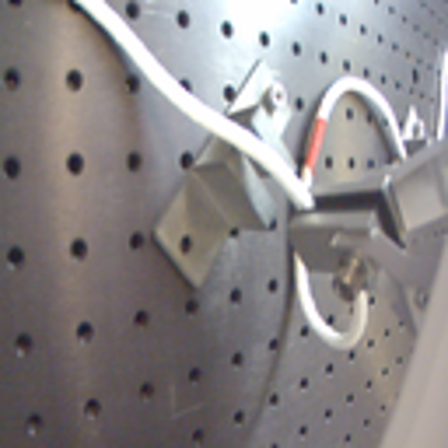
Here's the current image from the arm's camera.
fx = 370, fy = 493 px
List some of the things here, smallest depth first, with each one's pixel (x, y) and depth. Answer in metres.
1. gray metal bracket: [222, 190]; 0.151 m
2. gray metal bracket: [414, 131]; 0.283 m

